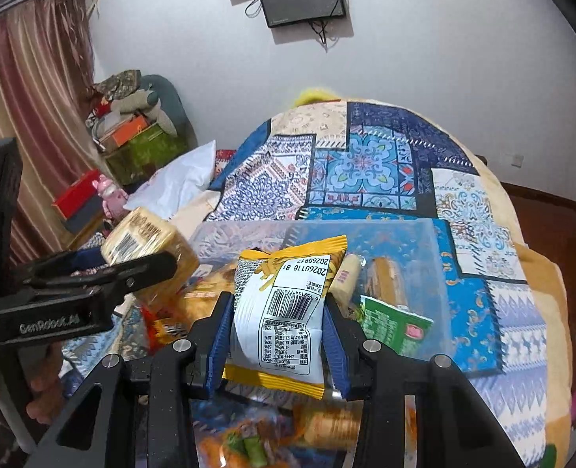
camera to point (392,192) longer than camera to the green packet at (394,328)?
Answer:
yes
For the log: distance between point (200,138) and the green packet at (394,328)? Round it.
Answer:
1.8 m
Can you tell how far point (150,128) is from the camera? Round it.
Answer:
1.3 m
